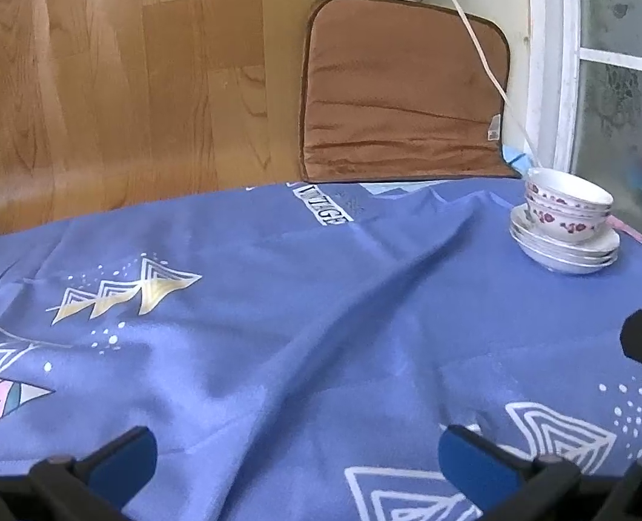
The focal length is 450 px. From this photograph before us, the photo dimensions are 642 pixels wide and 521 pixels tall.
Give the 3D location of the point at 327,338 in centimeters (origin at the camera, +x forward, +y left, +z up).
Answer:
(28.2, -0.4, -4.9)

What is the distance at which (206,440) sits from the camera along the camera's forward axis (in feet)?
0.713

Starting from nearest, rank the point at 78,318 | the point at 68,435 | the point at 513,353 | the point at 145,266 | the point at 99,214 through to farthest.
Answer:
the point at 68,435
the point at 513,353
the point at 78,318
the point at 145,266
the point at 99,214

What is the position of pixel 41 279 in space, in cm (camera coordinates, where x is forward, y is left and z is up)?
(40.6, 28.8, -1.1)

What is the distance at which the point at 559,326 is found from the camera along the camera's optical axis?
311 mm

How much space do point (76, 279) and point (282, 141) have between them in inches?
16.17

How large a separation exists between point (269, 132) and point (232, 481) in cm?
59.3

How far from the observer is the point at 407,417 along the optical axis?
0.234 meters

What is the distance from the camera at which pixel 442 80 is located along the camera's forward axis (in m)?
0.710

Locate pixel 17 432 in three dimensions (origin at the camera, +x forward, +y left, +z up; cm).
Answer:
(21.7, 18.6, -9.9)

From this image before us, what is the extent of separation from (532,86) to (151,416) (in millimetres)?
848

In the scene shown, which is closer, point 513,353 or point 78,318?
point 513,353

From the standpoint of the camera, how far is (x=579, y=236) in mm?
368

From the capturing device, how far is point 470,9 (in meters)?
0.689

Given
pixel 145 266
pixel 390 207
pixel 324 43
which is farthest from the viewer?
pixel 324 43

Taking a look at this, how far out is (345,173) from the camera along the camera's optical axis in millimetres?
697

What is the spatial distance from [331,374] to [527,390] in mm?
125

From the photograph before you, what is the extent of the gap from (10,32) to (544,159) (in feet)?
3.157

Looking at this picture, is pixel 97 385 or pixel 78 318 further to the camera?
pixel 78 318

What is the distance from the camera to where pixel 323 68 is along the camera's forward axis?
663mm

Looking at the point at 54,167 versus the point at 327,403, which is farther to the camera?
the point at 54,167

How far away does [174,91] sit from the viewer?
0.630 metres

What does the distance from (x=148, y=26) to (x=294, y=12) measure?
0.220m
